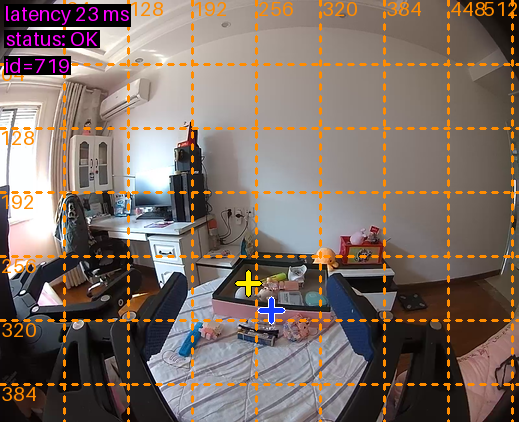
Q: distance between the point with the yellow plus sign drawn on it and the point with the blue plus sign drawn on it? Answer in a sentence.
The point with the blue plus sign drawn on it lies at a distance from the point with the yellow plus sign drawn on it of about 0.17 m.
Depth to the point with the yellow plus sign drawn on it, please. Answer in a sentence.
The distance between the camera and the point with the yellow plus sign drawn on it comes out to 0.57 m.
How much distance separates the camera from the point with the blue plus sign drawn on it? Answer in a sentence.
The estimated depth of the point with the blue plus sign drawn on it from the camera is 0.41 m.
